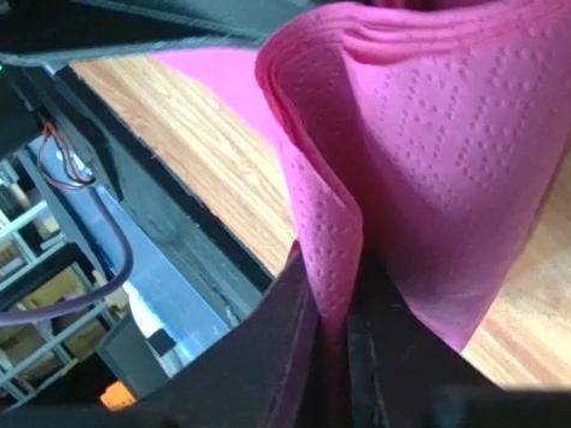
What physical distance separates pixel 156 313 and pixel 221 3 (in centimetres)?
79.5

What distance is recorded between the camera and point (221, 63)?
0.215 m

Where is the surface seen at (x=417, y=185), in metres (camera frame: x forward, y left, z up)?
(0.113, -0.020, 0.004)

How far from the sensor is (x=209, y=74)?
22.7cm

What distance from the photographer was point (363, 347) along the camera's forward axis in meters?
0.096

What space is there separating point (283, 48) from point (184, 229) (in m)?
0.338

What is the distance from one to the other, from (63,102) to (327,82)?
0.392 m

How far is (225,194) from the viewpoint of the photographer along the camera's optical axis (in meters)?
0.323

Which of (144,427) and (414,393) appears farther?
(414,393)

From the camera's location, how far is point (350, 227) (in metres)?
0.112

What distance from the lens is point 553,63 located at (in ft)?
0.301

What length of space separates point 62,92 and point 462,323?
15.11 inches

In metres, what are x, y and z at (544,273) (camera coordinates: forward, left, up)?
(0.154, -0.052, -0.012)

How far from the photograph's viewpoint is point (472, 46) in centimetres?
9.2

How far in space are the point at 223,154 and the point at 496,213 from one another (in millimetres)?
184

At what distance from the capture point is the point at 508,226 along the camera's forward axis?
11.9 centimetres

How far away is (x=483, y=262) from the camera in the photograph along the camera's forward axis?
126mm

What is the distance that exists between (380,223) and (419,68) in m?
0.031

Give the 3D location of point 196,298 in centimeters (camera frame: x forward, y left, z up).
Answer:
(55.9, 6.1, -5.8)
